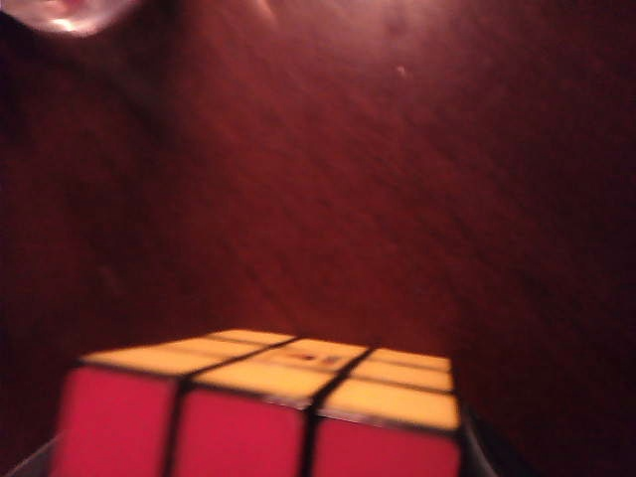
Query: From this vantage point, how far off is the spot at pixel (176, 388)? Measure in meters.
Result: 0.063 m
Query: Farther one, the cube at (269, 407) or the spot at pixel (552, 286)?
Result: the spot at pixel (552, 286)
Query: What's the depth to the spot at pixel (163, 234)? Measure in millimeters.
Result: 134 mm
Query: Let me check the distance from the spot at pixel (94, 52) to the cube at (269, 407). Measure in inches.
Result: 5.5 in
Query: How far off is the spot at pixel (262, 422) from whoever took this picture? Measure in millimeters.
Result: 59 mm
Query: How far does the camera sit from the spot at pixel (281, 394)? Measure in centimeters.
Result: 6.2 cm
